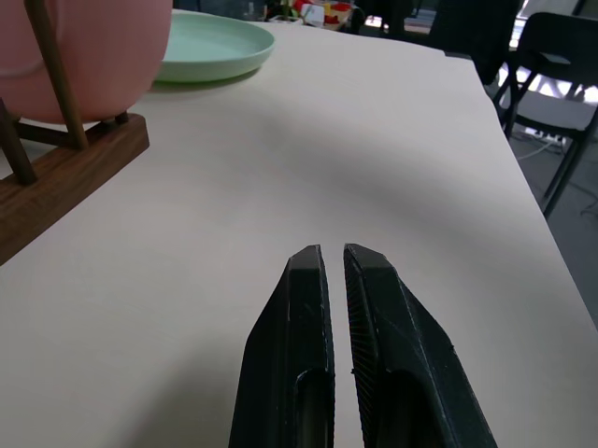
**Question:** Tell me the distance from the viewpoint to point (483, 264).
A) 19.2 centimetres
B) 32.6 centimetres
C) 55.4 centimetres
D) 94.1 centimetres
**Answer:** A)

**Question:** Is point (100, 130) in excess of 33 centimetres from the lens?
A) No
B) Yes
**Answer:** A)

**Question:** How far off is point (15, 144) from whoever took this picture?
A) 16.0 centimetres
B) 8.8 centimetres
C) 4.9 centimetres
D) 2.7 centimetres
**Answer:** A)

**Question:** If I'm looking through this camera, how far away is point (144, 69)?
A) 20.5 centimetres
B) 32.8 centimetres
C) 12.8 centimetres
D) 52.5 centimetres
**Answer:** A)

**Question:** point (317, 168) vs point (19, 266), which is further away
A) point (19, 266)
B) point (317, 168)
**Answer:** B)

**Question:** Give me the depth of point (576, 301).
A) 17.7 centimetres
B) 33.4 centimetres
**Answer:** A)

